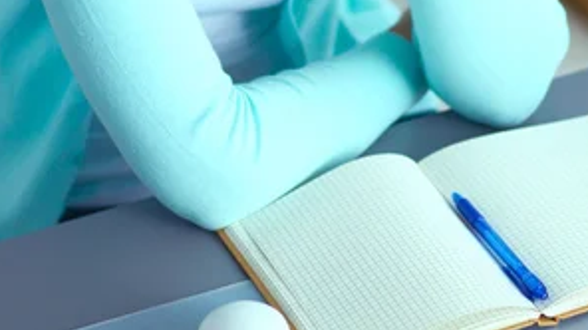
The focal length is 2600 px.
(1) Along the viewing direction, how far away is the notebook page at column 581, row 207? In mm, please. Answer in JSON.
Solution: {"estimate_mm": 1905}
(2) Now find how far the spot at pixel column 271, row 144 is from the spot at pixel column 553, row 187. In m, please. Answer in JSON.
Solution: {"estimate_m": 0.213}
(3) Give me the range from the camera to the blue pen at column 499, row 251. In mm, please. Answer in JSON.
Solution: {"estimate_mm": 1856}
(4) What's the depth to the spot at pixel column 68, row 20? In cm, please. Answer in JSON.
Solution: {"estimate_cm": 189.6}
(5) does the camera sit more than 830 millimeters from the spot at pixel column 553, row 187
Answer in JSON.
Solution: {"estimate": true}
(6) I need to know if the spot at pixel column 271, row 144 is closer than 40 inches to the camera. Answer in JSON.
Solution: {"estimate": false}
